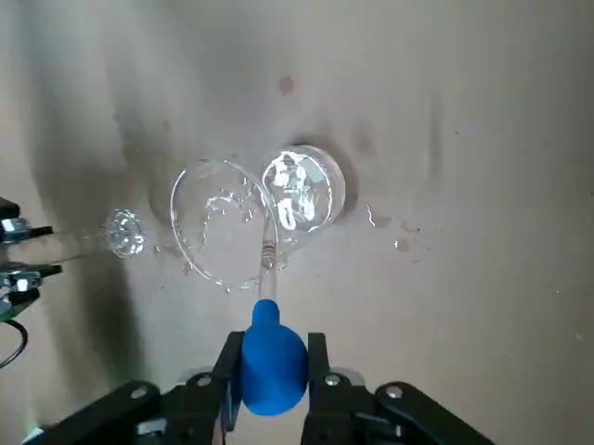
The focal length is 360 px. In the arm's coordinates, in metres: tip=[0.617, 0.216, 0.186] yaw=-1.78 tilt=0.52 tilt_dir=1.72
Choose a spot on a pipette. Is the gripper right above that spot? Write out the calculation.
Pipette: at (270, 307)
Where the gripper would land: (389, 231)
Error right in the image ~ -0.007 m
Error up in the image ~ 0.016 m (as if seen from straight overhead; perspective puts the point's pixel below the landing spot)
Image right, in the arm's axes = (cos(yaw), sin(yaw)) = (cos(-1.78), sin(-1.78)) = (-0.208, -0.978)
Image up, in the arm's axes = (-sin(yaw), cos(yaw)) = (0.978, -0.208)
Move = error right * image right + error up * image up = -0.007 * (-0.208, -0.978) + 0.016 * (0.978, -0.208) = (0.017, 0.004) m
New position = tip + move = (0.617, 0.216) + (0.017, 0.004) = (0.634, 0.220) m
Length of the move = sqrt(0.017**2 + 0.004**2) = 0.017 m
Lined up (within 0.02 m)? 0.017 < 0.02, so yes
